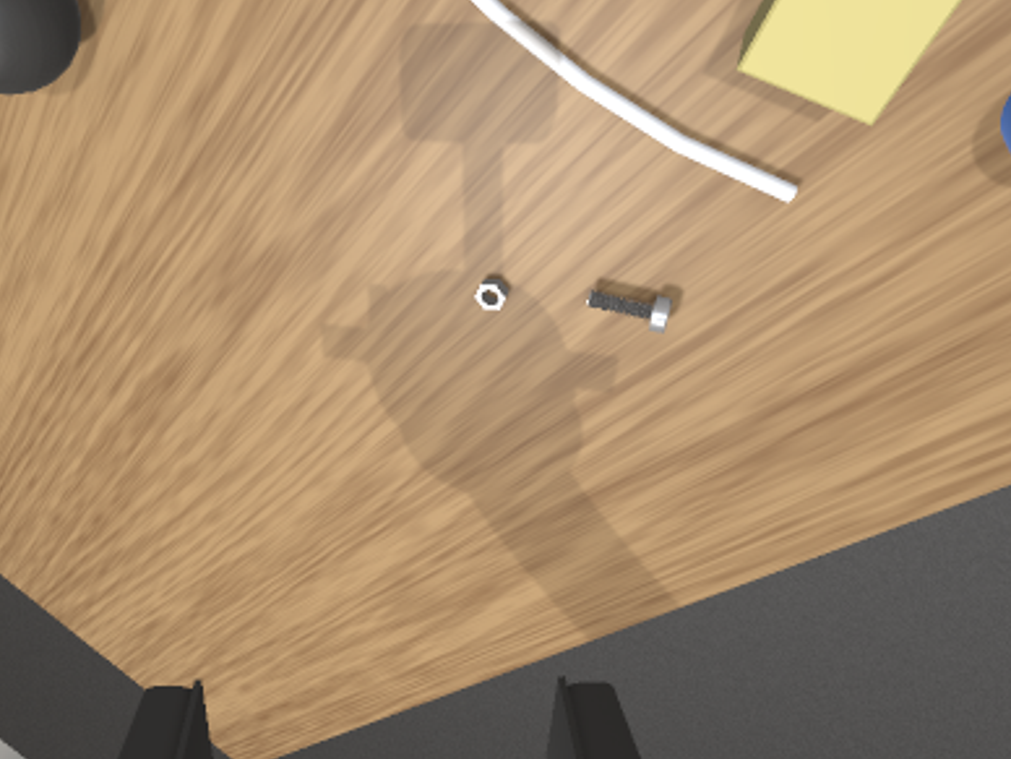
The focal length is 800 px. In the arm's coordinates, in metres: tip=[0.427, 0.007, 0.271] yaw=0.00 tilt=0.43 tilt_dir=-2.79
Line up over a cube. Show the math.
Cube: pixel (850, 14)
Going straight down, the gripper lands at: (644, 114)
Error right in the image ~ 0.053 m
Error up in the image ~ 0.053 m
Image right, in the arm's axes = (cos(yaw), sin(yaw)) = (cos(0.00), sin(0.00)) = (1.000, 0.000)
Image up, in the arm's axes = (-sin(yaw), cos(yaw)) = (0.000, 1.000)
Move = error right * image right + error up * image up = 0.053 * (1.000, 0.000) + 0.053 * (0.000, 1.000) = (0.053, 0.053) m
Target = tip + move = (0.427, 0.007) + (0.053, 0.053) = (0.480, 0.060) m
Length of the move = sqrt(0.053**2 + 0.053**2) = 0.075 m
Lined up to begin with (within 0.02 m)? 0.075 >= 0.02, so no
